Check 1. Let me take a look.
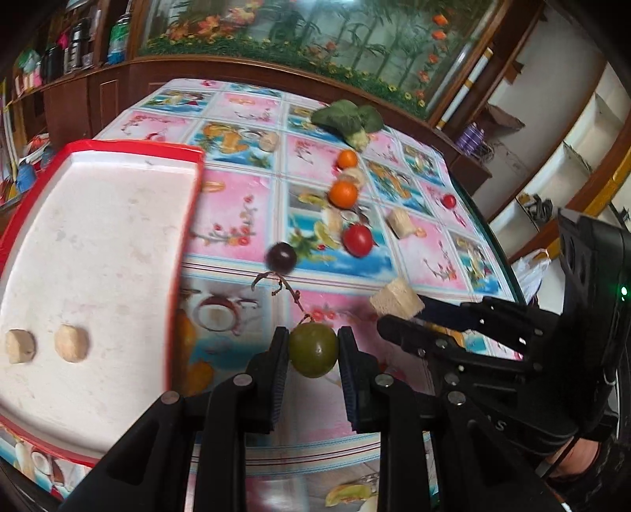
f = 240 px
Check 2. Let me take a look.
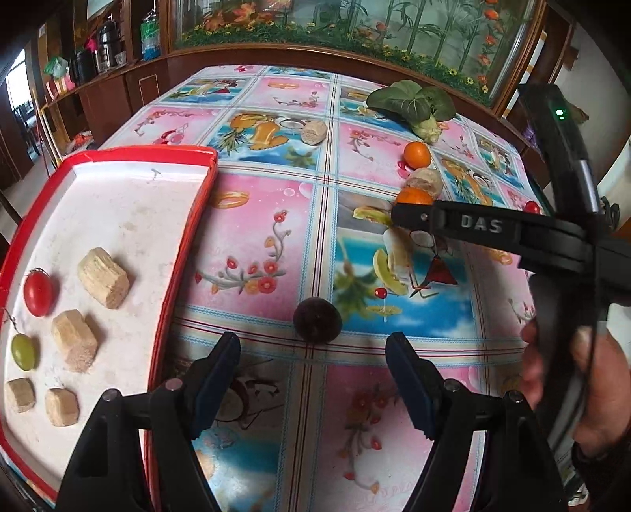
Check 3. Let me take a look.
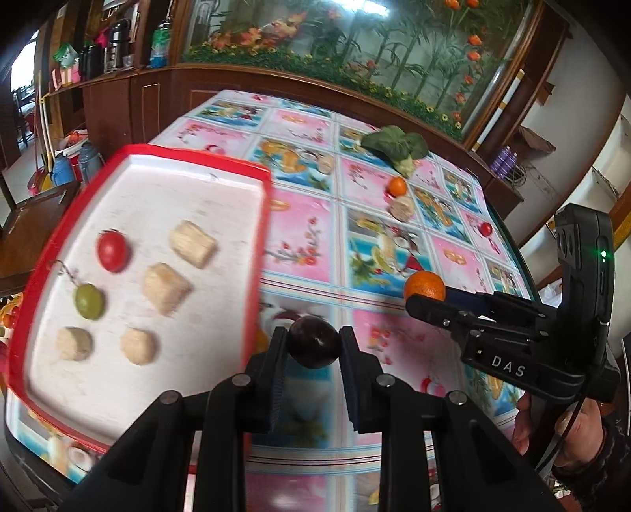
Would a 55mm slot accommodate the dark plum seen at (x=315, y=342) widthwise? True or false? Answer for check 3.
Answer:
True
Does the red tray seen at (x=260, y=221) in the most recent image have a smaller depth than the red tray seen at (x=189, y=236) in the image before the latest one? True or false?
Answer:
False
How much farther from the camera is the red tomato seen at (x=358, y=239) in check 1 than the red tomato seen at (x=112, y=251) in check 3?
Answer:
92mm
